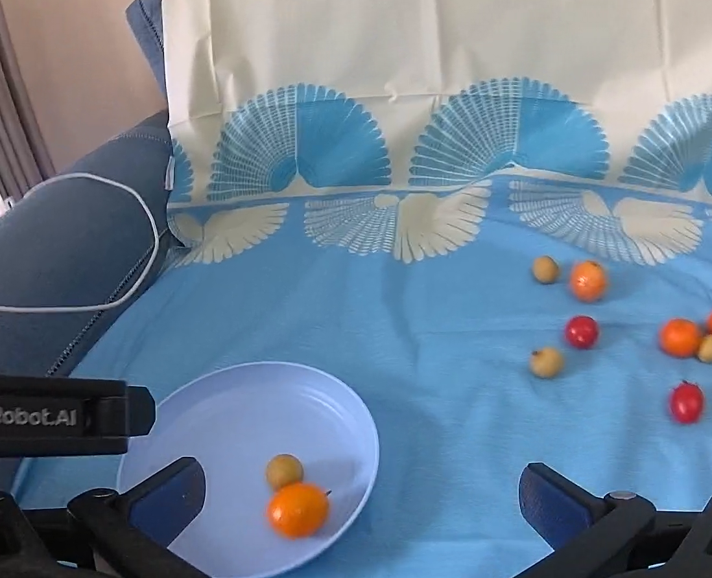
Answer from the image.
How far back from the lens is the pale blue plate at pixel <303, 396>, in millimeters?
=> Roughly 380 mm from the viewpoint.
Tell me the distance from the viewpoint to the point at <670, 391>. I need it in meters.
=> Its depth is about 0.332 m.
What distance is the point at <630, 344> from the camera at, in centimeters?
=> Approximately 38.3 cm.
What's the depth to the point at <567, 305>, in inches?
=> Somewhere near 17.3 in.
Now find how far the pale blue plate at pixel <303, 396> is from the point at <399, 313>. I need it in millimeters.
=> 135 mm or so.
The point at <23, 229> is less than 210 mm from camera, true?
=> No.
